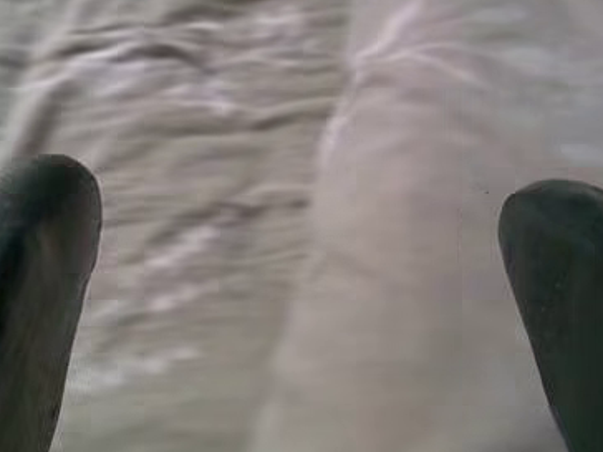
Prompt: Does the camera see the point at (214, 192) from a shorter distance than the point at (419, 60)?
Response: no

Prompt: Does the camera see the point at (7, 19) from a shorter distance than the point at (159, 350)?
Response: no

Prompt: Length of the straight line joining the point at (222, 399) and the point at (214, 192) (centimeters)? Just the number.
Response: 12.5

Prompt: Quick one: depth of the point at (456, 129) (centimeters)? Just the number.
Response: 30.7

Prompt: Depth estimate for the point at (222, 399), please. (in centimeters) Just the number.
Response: 33.1

